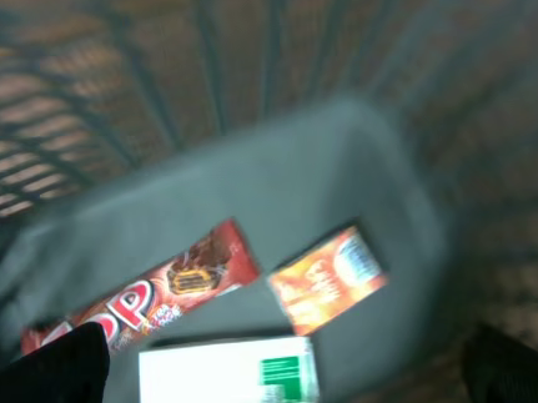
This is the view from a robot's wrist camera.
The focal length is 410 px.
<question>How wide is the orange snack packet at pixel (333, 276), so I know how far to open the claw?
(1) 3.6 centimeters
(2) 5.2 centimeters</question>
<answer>(2) 5.2 centimeters</answer>
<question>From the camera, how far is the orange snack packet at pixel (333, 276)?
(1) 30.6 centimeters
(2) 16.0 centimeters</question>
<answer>(1) 30.6 centimeters</answer>
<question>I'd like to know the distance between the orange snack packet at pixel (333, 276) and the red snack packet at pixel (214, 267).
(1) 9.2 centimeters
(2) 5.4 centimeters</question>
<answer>(1) 9.2 centimeters</answer>
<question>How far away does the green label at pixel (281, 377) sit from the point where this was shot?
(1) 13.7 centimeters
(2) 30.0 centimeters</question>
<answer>(2) 30.0 centimeters</answer>
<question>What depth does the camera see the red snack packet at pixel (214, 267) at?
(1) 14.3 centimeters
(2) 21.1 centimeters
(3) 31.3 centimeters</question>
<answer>(3) 31.3 centimeters</answer>
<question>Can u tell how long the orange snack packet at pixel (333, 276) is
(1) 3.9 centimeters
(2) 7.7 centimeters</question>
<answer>(2) 7.7 centimeters</answer>
